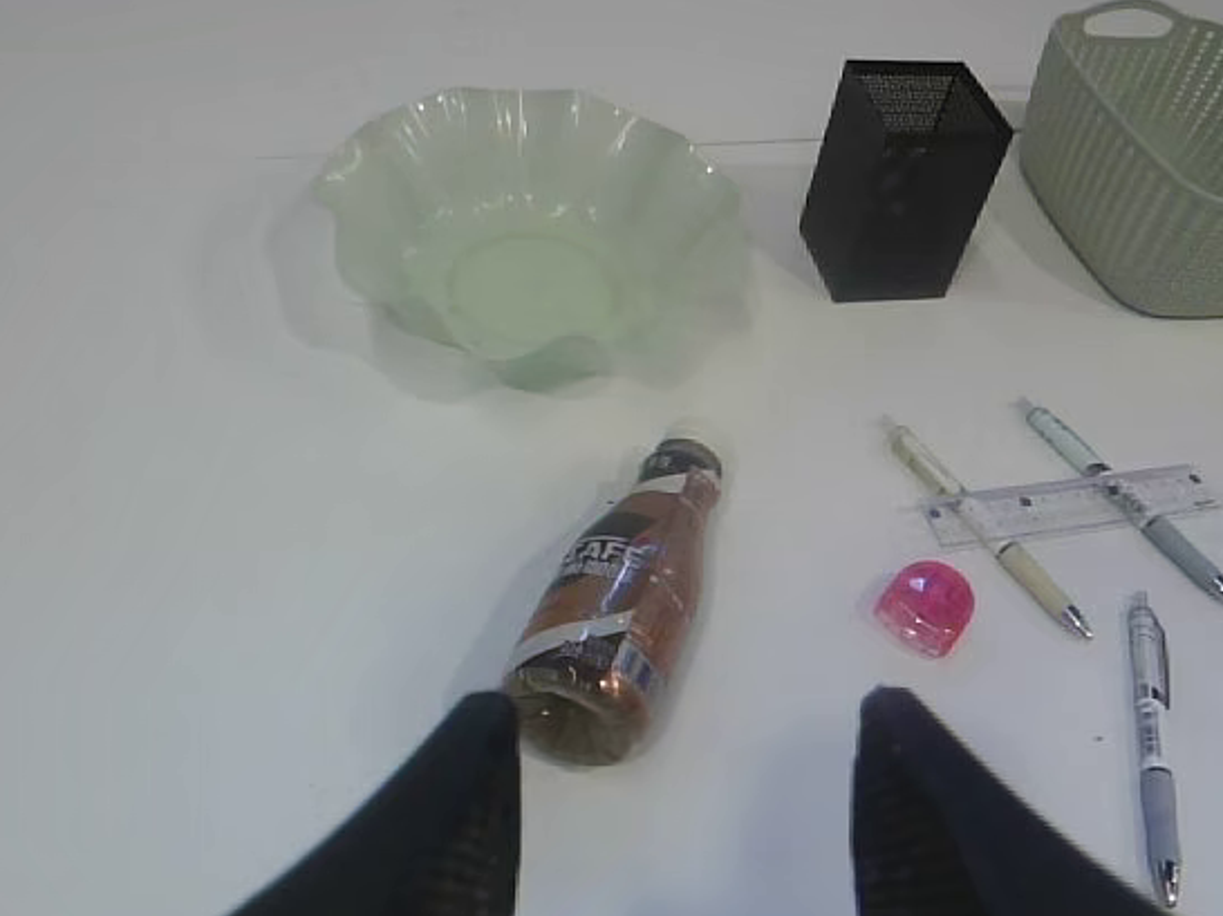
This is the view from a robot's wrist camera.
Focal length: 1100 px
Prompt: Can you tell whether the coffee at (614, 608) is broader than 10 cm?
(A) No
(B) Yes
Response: A

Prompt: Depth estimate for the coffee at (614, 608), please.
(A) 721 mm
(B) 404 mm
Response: B

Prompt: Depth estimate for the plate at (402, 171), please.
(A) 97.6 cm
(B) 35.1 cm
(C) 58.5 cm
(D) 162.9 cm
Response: C

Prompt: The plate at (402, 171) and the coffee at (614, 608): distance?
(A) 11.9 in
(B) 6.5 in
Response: A

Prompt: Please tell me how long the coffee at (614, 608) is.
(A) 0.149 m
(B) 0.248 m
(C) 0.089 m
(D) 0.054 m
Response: A

